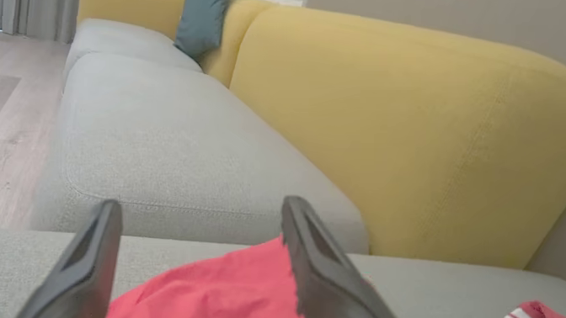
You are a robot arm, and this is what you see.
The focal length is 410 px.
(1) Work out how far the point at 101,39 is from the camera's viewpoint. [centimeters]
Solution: Close to 169.8cm.
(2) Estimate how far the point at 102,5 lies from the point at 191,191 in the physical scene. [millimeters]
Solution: 2383mm
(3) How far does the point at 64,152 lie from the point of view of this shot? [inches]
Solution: That's 25.0in.
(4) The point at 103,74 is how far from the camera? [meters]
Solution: 1.071m.
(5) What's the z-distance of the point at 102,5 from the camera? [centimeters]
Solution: About 250.8cm from the camera.
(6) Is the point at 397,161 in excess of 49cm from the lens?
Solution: yep
